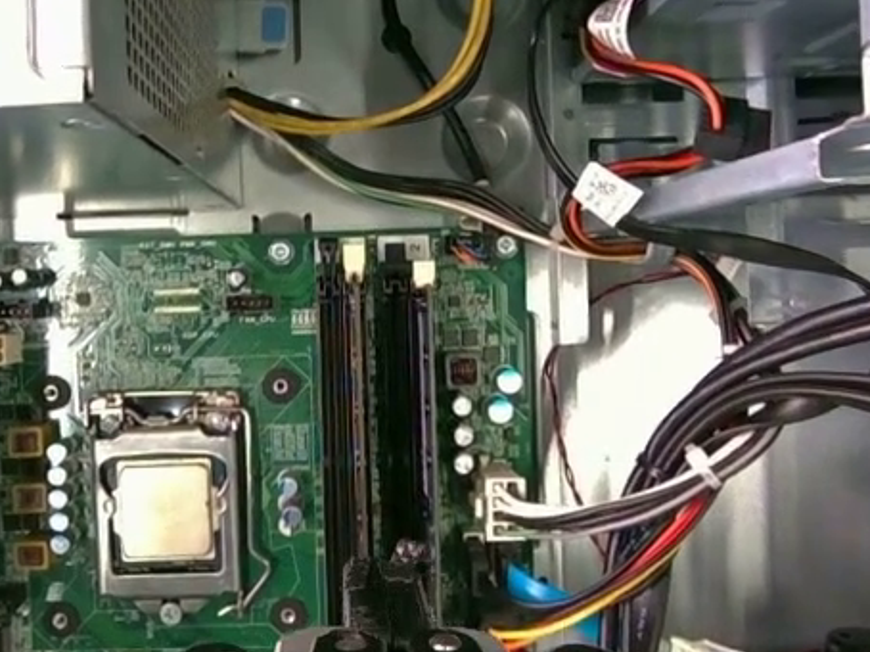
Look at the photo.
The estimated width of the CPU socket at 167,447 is 4.7 cm.
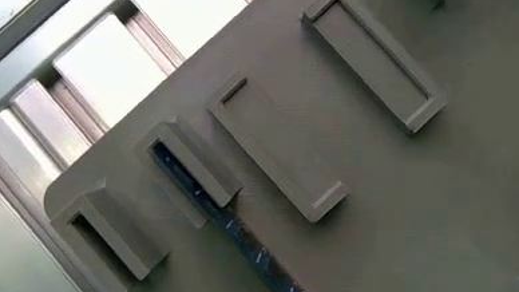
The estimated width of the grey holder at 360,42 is 1.8 cm.
